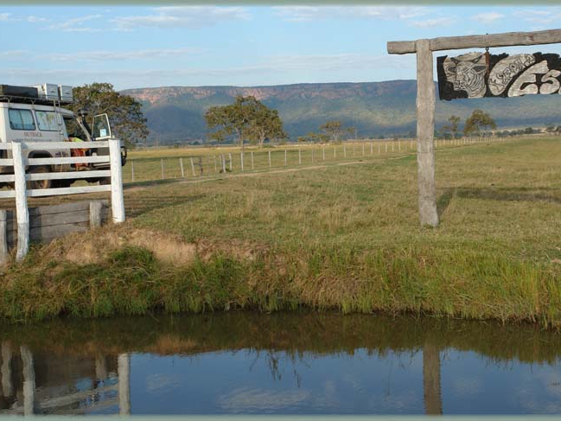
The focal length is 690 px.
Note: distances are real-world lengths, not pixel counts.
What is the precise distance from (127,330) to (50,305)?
1.32m

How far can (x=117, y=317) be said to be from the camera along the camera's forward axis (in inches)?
393

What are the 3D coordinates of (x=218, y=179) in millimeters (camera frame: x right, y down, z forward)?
(-2118, -1062, 23599)

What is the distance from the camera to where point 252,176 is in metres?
25.3

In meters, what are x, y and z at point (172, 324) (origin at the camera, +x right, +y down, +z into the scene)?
(-1.50, 1.59, 9.64)

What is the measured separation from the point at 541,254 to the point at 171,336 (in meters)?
5.37

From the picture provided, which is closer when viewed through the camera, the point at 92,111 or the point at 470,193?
the point at 470,193

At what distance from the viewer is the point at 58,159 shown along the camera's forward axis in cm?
1184

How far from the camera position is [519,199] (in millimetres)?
17133

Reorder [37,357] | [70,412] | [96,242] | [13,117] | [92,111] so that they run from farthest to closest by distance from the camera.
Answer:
1. [92,111]
2. [13,117]
3. [96,242]
4. [37,357]
5. [70,412]

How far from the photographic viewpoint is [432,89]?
1212 centimetres

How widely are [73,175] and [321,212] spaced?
479 centimetres

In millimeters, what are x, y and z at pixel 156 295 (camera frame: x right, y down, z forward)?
(-1807, 1233, 10100)

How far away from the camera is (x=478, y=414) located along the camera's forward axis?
6.59m

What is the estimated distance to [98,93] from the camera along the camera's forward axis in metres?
52.4

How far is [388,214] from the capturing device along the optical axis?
14.0m

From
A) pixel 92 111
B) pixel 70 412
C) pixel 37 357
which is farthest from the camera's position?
pixel 92 111

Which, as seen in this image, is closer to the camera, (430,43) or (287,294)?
(287,294)

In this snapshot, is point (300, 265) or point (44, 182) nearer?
point (300, 265)

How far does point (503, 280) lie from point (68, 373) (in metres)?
5.59

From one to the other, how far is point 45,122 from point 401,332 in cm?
1169

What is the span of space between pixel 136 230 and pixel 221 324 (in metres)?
2.68

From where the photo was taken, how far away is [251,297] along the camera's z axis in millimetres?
9938
